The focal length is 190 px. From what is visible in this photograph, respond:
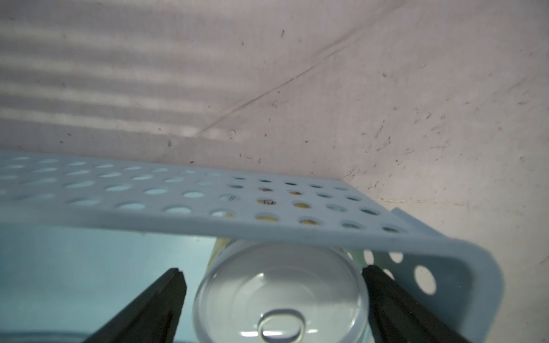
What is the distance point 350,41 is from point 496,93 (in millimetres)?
107

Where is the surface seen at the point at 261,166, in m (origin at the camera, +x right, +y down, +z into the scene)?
(-0.007, -0.001, 0.133)

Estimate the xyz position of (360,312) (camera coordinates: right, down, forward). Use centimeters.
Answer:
(3.9, 5.9, 8.4)

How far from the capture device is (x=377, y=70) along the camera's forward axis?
0.122 m

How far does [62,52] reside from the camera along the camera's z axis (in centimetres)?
11.3

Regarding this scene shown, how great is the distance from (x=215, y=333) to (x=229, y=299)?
19 millimetres

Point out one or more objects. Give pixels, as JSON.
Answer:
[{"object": "light blue basket", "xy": [178, 204]}]

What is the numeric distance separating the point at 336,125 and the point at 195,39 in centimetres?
10.1

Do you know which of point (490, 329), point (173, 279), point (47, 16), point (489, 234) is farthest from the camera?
point (489, 234)

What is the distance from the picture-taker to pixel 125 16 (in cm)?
11.0

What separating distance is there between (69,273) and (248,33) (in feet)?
0.674

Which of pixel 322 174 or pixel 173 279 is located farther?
pixel 322 174

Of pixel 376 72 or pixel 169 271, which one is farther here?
pixel 376 72

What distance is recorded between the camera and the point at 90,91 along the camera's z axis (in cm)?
11.8

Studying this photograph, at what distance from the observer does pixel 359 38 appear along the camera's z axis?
0.117m

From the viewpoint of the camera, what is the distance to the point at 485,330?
0.062 meters

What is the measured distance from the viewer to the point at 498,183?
144 millimetres

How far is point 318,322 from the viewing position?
8.6 centimetres
